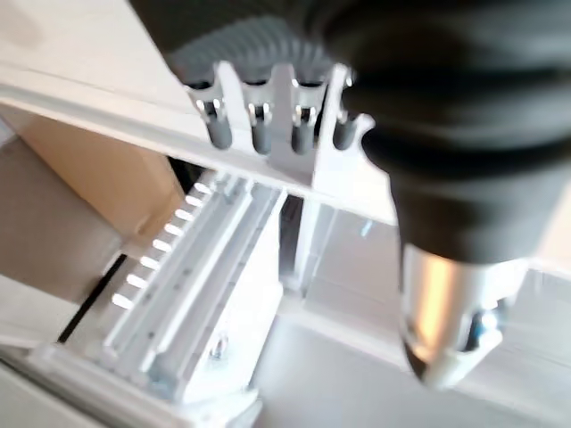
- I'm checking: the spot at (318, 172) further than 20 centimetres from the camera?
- yes
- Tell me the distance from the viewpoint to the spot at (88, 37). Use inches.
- approximately 11.7 inches
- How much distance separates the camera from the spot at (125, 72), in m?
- approximately 0.318 metres
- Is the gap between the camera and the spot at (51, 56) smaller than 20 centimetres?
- no
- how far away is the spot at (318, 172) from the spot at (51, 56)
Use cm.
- approximately 35.9 centimetres
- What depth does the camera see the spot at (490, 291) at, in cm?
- approximately 7.0 centimetres
